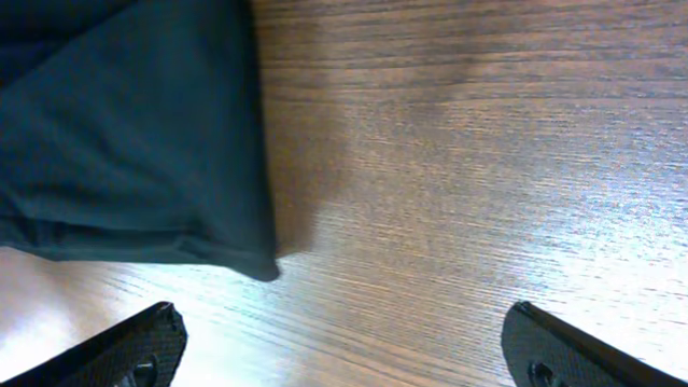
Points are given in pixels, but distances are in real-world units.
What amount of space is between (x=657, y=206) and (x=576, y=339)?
0.093 meters

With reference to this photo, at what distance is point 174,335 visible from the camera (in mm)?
93

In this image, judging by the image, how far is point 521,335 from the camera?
8.8 cm

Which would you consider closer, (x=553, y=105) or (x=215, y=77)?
(x=553, y=105)

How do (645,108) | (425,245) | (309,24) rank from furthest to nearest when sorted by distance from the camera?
(425,245), (309,24), (645,108)

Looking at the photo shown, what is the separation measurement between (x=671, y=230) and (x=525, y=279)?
55 mm

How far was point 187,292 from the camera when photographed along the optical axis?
0.265 m

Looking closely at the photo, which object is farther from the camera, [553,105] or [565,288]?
[565,288]

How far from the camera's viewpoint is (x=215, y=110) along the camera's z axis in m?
0.178

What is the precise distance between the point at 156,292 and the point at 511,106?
0.287 meters

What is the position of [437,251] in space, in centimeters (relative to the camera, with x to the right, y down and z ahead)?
(4.5, 2.8, 17.0)

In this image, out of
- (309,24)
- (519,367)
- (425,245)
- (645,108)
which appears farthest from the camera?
(425,245)

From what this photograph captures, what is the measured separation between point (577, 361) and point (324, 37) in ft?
0.461

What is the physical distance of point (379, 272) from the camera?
188 mm

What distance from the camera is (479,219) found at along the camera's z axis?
155 mm

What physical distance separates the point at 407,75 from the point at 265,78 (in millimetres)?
69

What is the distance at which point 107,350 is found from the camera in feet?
0.219

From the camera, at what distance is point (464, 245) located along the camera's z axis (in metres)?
0.163

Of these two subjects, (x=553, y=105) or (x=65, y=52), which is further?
(x=65, y=52)

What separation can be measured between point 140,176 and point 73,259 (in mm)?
149

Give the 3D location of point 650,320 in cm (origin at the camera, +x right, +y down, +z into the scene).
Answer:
(12.7, 5.3, 14.4)

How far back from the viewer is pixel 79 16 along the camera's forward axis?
0.622ft

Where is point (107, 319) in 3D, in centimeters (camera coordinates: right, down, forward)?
(-23.2, 12.3, 33.8)
